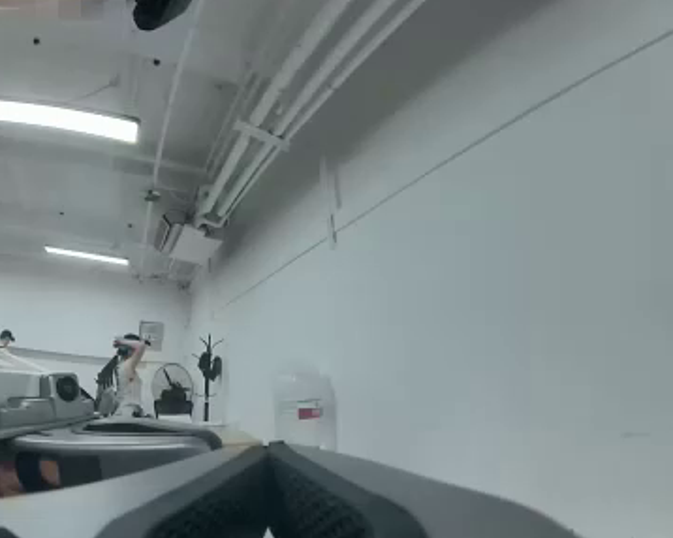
the surface at (17, 237) z distance from camera: 2.43 metres
the surface at (85, 142) camera range: 1.90 metres
spatial distance the surface at (301, 358) to the surface at (94, 367): 3.44 metres
